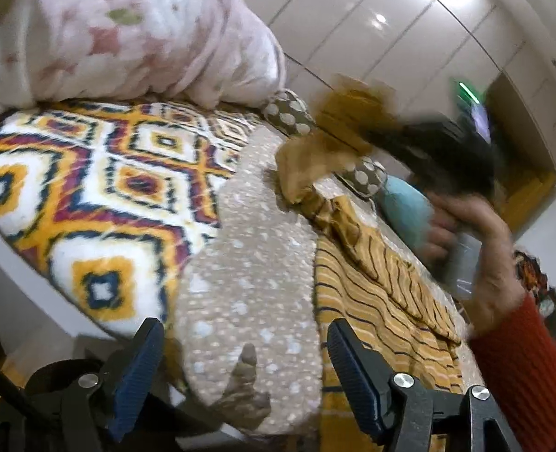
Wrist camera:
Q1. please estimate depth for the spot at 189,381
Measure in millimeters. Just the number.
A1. 167

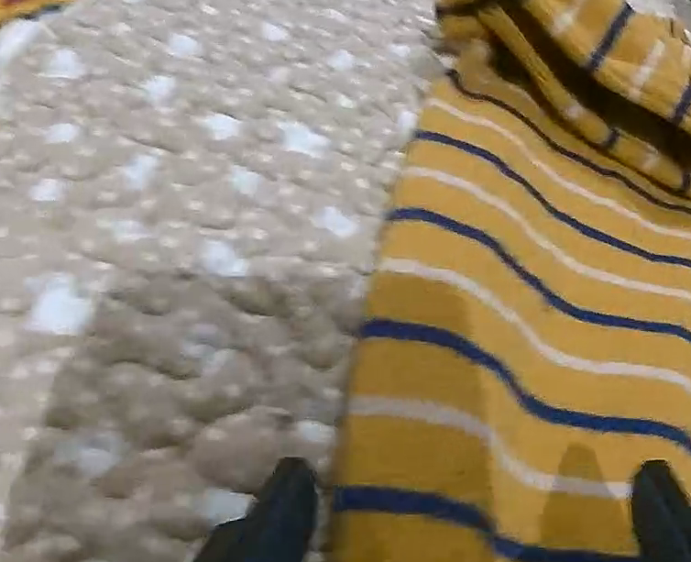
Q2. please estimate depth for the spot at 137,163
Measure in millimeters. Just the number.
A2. 161

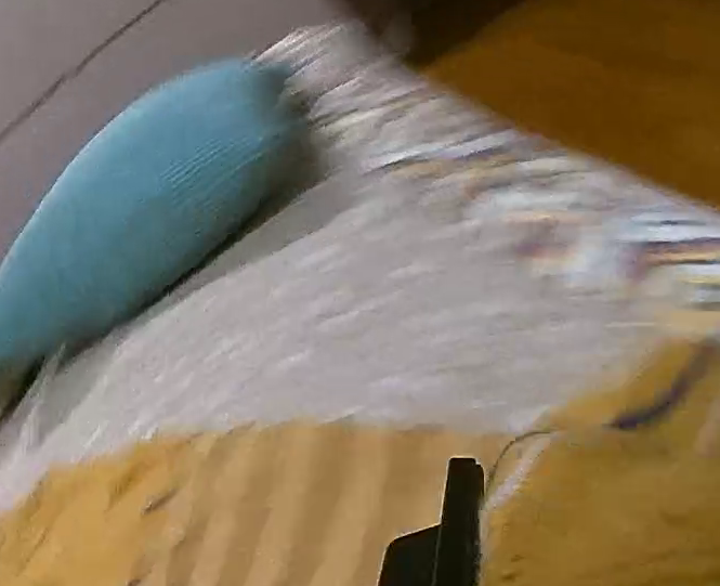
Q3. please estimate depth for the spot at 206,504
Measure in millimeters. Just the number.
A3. 356

